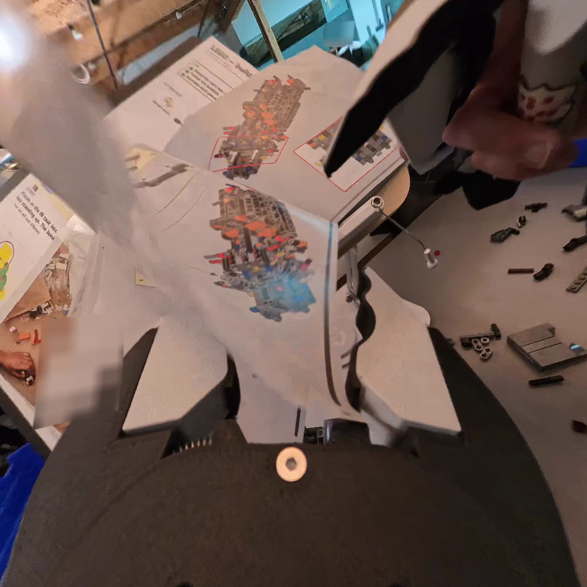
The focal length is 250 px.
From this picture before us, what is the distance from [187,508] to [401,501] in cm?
3.8

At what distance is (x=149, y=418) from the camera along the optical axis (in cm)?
6.1

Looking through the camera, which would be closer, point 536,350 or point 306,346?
point 306,346

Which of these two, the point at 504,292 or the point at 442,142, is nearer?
the point at 442,142

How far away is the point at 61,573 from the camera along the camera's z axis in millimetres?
37

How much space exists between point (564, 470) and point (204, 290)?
0.289 meters

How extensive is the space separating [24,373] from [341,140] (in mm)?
317

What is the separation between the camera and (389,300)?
0.102m

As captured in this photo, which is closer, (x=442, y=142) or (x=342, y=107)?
(x=442, y=142)

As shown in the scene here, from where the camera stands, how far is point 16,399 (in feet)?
0.752

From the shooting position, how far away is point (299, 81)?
0.286 metres

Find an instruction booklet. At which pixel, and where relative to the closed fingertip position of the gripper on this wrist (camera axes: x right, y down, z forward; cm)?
(254, 254), offset (-1.5, 0.0, -5.6)

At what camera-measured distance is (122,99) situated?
288mm

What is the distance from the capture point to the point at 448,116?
129mm

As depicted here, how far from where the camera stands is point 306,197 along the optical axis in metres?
0.239

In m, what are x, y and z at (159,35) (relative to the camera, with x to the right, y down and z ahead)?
(-2.684, -5.163, 4.931)

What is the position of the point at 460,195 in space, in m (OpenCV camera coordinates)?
(0.323, -0.189, 0.477)

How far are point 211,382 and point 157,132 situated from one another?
32.2 cm
